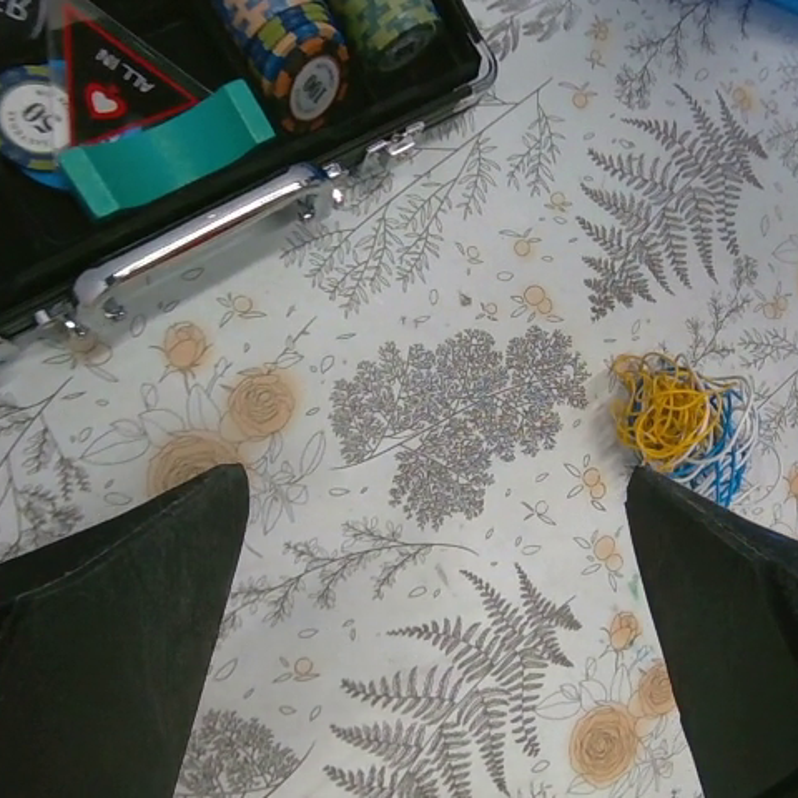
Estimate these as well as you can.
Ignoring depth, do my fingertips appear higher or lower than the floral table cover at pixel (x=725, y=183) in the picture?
In the picture, the fingertips appear lower than the floral table cover at pixel (x=725, y=183).

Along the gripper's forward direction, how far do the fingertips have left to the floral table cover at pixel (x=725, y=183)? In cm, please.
Around 24.9 cm forward.

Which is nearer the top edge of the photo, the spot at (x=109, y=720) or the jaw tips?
The jaw tips are closer to the top edge than the spot at (x=109, y=720).

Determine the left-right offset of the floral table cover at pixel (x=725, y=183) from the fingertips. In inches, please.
6.2 in to the right or so.

